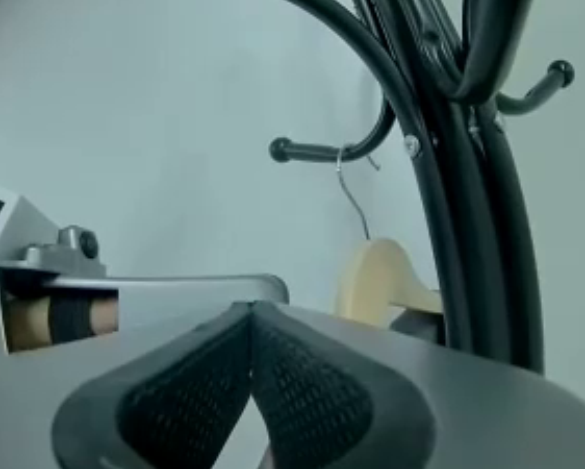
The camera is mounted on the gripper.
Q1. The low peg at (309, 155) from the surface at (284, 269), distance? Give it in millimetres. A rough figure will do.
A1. ~284 millimeters.

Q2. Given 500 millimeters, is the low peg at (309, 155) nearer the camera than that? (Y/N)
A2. Y.

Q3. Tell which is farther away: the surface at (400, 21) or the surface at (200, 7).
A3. The surface at (200, 7).

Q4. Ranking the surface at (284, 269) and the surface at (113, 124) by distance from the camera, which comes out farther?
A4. The surface at (113, 124).

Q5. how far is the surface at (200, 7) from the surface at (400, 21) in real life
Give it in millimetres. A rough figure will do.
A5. ~506 millimeters.

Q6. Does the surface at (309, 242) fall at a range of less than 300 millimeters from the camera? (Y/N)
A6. N.

